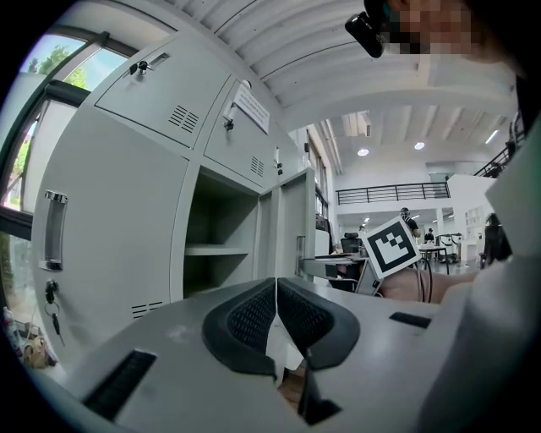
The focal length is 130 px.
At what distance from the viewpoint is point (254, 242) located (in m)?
0.47

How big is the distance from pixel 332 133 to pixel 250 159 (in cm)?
530.8

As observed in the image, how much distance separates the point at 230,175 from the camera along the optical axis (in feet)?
1.19

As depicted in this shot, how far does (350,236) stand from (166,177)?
3.44 meters

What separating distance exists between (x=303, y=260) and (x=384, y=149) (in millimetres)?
7245

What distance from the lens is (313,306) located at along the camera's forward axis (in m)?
0.07

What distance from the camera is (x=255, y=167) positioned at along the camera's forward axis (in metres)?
0.46

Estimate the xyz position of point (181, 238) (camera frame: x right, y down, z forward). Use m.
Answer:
(-0.197, 0.048, 0.240)

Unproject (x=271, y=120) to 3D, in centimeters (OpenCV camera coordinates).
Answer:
(-0.5, -49.5, 56.8)

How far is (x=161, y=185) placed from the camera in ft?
0.67

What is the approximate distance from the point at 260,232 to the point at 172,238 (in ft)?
0.92

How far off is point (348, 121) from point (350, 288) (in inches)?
214.80

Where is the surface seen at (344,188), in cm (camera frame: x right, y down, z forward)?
(359.1, -142.3, 585.4)

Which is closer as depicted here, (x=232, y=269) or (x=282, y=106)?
(x=232, y=269)

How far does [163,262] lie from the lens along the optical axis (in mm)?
203

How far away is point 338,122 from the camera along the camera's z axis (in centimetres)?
364.2

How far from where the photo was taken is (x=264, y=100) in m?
1.17

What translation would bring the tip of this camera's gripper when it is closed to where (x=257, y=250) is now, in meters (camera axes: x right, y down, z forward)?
(-0.062, 0.068, 0.330)

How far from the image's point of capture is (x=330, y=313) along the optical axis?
0.178 ft

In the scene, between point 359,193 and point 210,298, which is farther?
point 359,193

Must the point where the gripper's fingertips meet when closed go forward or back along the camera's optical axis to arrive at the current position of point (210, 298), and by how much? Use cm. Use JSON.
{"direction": "back", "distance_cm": 4.2}

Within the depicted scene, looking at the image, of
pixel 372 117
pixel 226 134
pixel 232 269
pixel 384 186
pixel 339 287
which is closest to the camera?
pixel 339 287

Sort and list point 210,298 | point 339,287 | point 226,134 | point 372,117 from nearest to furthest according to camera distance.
1. point 210,298
2. point 339,287
3. point 226,134
4. point 372,117

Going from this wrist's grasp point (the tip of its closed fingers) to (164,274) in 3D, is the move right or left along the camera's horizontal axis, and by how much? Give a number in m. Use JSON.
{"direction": "left", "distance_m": 0.227}

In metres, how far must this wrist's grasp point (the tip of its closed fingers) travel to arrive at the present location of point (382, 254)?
0.14

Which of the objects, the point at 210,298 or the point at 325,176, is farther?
the point at 325,176

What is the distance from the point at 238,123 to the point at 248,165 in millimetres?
158
